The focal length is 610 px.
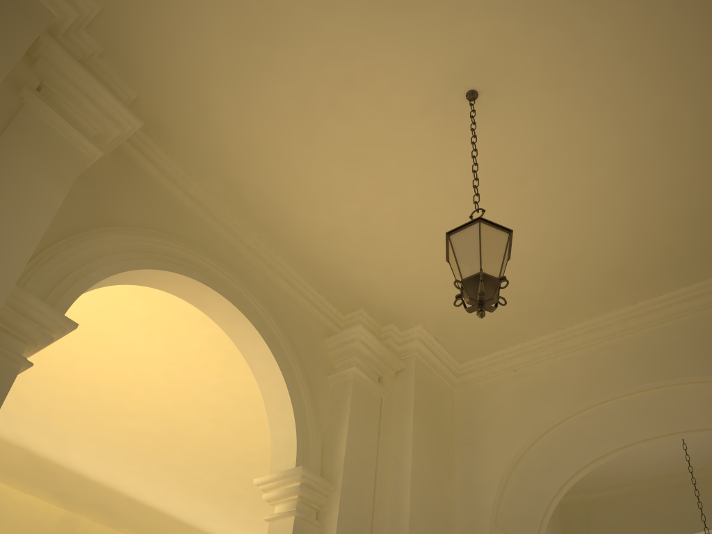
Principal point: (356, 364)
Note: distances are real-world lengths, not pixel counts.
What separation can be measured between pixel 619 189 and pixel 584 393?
7.90ft

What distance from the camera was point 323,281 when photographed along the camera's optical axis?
7318mm

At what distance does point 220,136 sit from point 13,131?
1.88 m

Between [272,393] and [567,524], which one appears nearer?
[272,393]

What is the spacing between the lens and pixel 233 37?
16.6ft

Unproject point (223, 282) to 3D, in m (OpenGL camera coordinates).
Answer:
(-1.36, 0.84, -6.27)

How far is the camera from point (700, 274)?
6.70 metres

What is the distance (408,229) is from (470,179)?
88 centimetres

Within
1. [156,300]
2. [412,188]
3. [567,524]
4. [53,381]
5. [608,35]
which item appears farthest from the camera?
[567,524]

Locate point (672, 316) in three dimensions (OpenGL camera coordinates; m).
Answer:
(3.61, 0.54, -6.94)

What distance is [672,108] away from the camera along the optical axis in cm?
521

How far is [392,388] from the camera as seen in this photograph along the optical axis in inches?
304

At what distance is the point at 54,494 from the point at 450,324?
10652 millimetres

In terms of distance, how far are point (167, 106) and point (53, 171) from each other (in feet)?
4.73

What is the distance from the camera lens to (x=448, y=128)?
219 inches

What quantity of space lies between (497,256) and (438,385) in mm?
4310

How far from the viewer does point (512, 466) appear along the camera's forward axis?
24.2 feet

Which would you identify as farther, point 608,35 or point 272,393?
point 272,393

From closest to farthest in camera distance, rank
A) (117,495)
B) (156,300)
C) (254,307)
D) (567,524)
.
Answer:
1. (254,307)
2. (156,300)
3. (567,524)
4. (117,495)

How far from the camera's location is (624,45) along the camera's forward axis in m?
4.84

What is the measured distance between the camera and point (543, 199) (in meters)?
6.08

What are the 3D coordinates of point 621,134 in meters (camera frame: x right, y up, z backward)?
(2.38, 2.06, -5.45)
